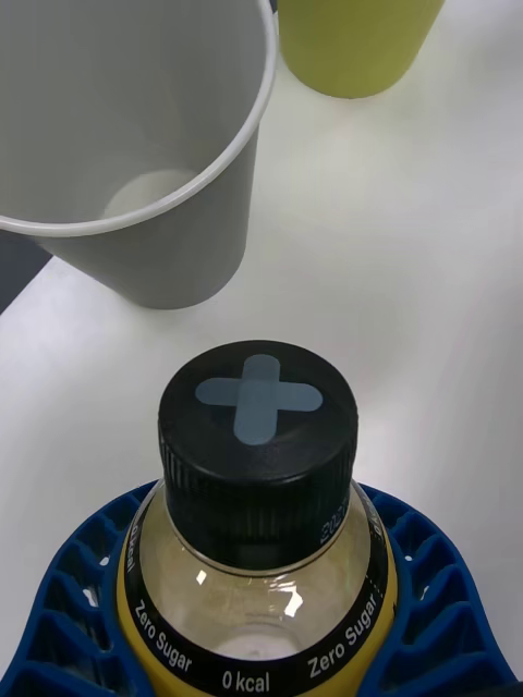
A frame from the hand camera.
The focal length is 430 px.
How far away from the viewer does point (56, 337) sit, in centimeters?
42.2 cm
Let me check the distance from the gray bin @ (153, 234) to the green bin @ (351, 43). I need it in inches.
12.6 in
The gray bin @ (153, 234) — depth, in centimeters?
22.9 cm
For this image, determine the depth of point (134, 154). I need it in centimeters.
42.7 cm
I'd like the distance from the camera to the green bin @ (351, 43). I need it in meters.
0.401 m
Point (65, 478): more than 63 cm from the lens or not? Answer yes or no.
No
